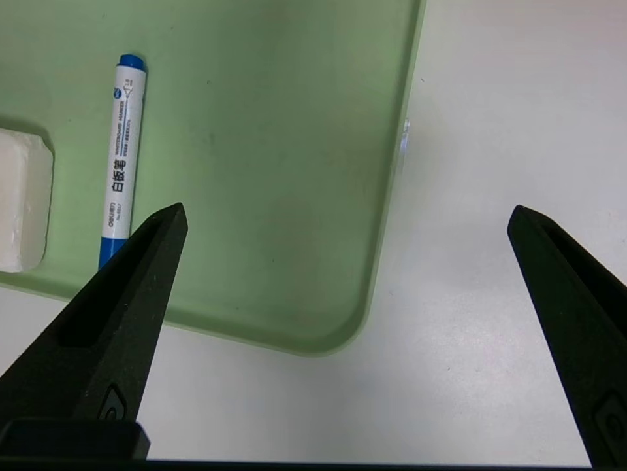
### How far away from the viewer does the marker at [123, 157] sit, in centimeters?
24.8 cm

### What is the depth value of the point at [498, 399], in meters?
0.242 m

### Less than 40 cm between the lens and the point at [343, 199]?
yep

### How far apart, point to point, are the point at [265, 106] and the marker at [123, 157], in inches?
3.5 in

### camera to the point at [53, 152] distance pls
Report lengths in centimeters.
27.1 cm

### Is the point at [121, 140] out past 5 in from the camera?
yep

